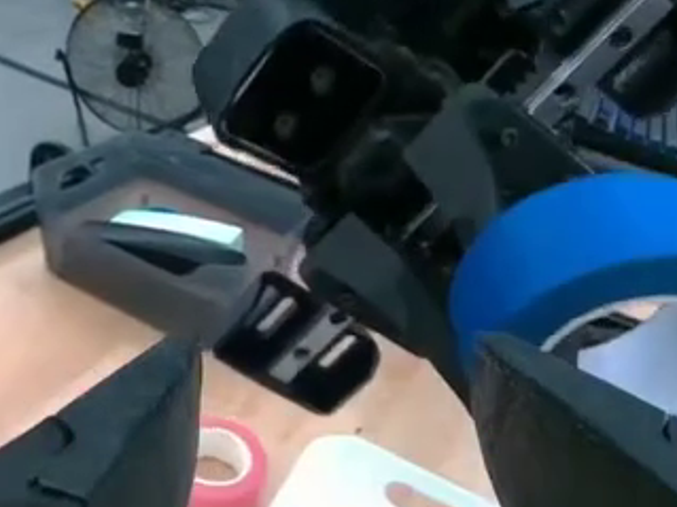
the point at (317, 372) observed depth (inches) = 10.2
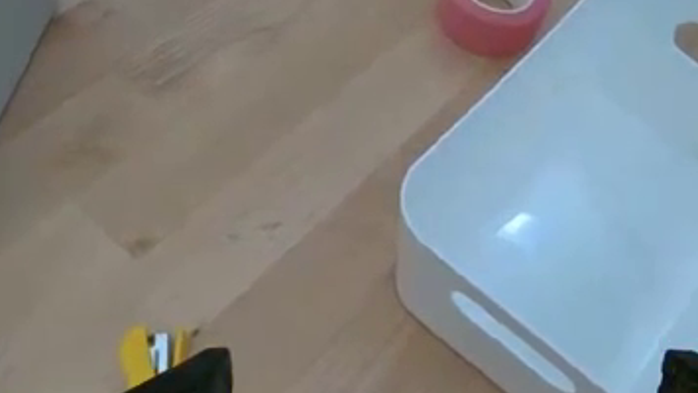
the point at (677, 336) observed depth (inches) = 11.3
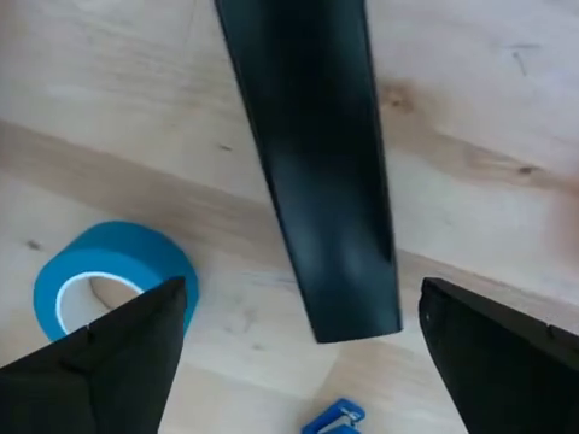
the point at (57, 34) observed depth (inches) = 5.2
